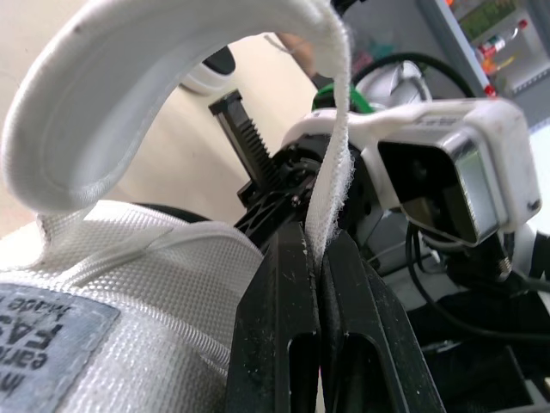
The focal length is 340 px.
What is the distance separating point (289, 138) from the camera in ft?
0.552

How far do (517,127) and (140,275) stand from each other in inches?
4.54

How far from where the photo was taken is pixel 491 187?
0.106 metres

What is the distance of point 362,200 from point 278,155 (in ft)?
0.146

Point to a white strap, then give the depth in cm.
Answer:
(130, 95), 6.5 cm

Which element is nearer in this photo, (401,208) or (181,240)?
(181,240)

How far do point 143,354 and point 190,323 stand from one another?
1.7 cm

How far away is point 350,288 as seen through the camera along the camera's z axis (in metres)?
0.066

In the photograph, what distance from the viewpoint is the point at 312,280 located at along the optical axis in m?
0.068

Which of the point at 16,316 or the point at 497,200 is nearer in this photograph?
the point at 16,316

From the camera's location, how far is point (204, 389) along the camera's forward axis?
6.8 centimetres

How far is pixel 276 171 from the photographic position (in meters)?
0.160

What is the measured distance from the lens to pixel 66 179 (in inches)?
2.78

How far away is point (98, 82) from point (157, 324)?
4.9 cm

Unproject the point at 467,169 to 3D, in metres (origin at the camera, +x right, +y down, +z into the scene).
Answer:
(0.058, -0.012, 0.102)

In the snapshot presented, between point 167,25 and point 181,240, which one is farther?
point 181,240

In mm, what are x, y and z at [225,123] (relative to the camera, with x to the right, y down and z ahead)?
(-22, -37, 151)

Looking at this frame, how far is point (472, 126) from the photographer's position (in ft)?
0.339
